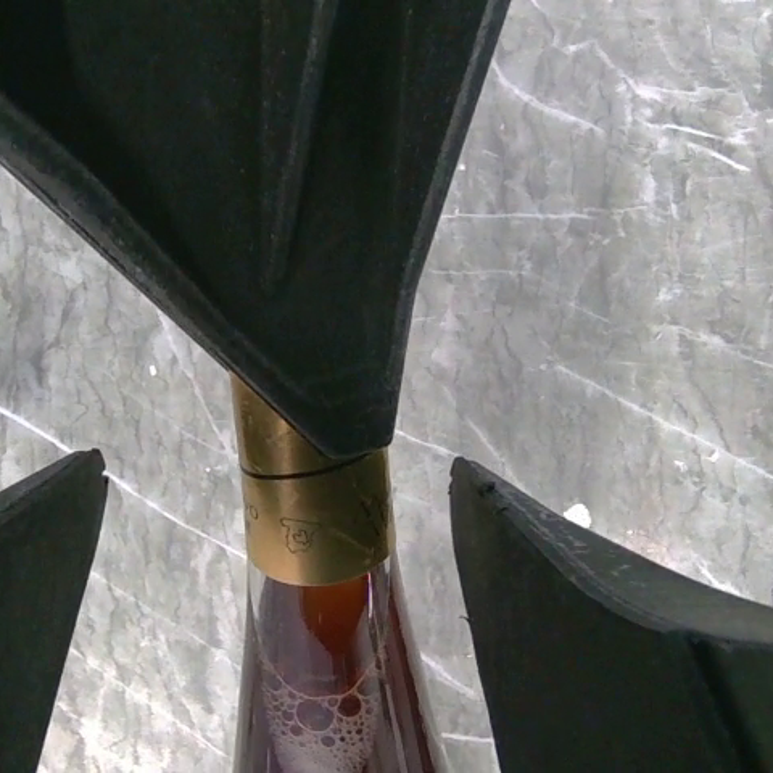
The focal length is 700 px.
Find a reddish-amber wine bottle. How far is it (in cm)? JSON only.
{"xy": [332, 696], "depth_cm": 13.5}
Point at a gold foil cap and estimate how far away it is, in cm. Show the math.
Pixel: (318, 498)
Edge pixels: (241, 485), (389, 472)
Size in the image = √((389 − 241)² + (485 − 472)²) = 149 px
Real size ≈ 2.7 cm
Depth = focal length × real size ÷ size in the image = 700 × 2.7 ÷ 149 = 12.7 cm
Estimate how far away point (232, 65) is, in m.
0.078
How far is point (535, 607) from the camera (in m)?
0.093
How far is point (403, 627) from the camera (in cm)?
14.2
